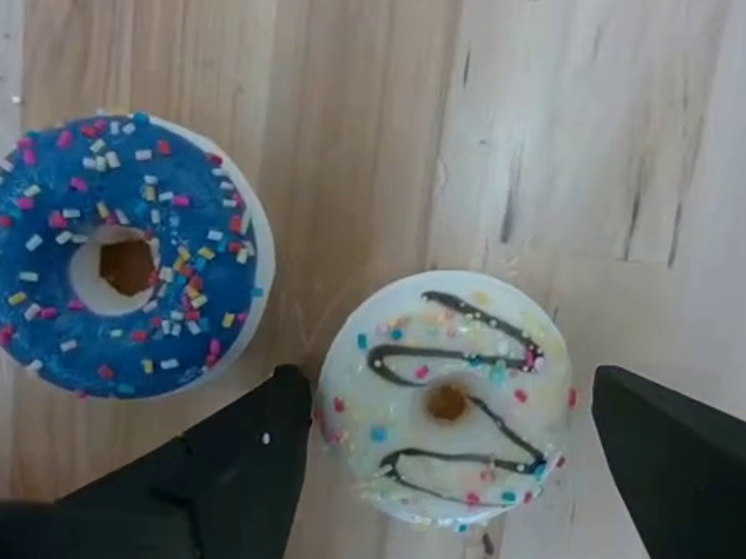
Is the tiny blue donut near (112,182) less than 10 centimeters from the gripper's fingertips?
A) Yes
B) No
A
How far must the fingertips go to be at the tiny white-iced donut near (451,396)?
1.1 centimeters.
